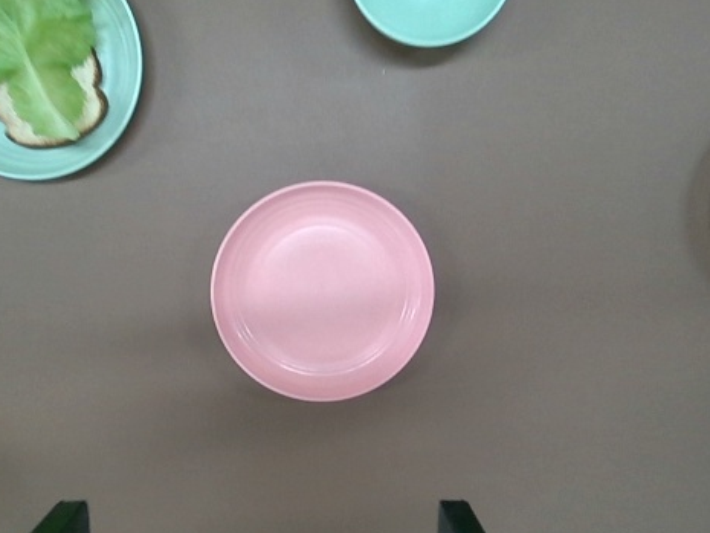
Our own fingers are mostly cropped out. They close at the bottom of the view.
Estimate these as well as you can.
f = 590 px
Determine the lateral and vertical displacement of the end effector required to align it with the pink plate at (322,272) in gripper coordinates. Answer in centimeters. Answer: right 2.8 centimeters and up 4.5 centimeters
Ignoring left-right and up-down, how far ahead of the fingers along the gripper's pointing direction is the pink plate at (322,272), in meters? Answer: 0.385 meters
